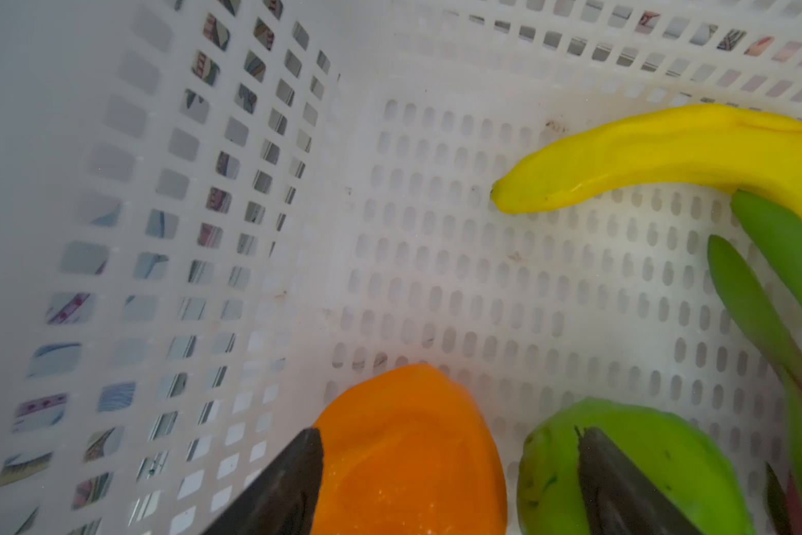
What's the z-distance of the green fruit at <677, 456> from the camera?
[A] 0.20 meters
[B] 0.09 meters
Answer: [B] 0.09 meters
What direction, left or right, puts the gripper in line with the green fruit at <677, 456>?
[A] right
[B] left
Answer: [A] right
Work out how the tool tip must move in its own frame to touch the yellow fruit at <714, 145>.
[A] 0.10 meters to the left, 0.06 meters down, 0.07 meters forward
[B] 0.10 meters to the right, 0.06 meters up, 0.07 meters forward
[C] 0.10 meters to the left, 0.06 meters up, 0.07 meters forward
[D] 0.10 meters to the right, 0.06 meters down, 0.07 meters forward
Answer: [B] 0.10 meters to the right, 0.06 meters up, 0.07 meters forward
